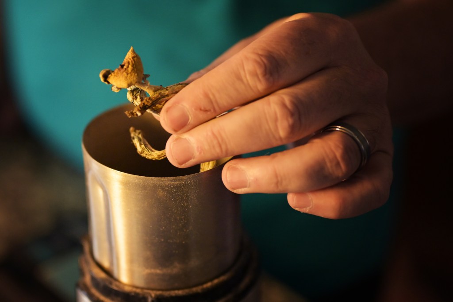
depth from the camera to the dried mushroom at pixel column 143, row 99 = 27 cm
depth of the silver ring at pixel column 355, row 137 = 29 cm
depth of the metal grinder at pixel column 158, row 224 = 26 cm
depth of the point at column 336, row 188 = 29 cm
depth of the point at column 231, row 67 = 27 cm
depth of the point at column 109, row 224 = 27 cm
